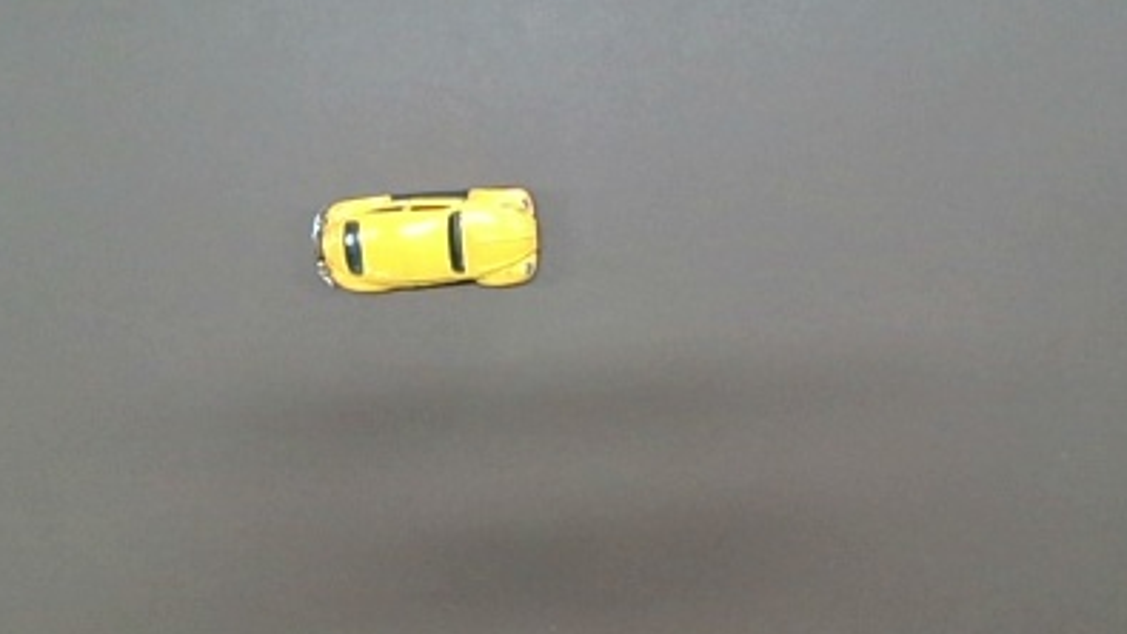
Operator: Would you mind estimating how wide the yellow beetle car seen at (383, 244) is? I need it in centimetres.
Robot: About 4.6 cm, judging by the image.
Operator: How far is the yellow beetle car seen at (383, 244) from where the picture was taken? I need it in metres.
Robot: Approximately 0.531 m.
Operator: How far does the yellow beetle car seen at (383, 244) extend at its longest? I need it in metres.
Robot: That's around 0.107 m.
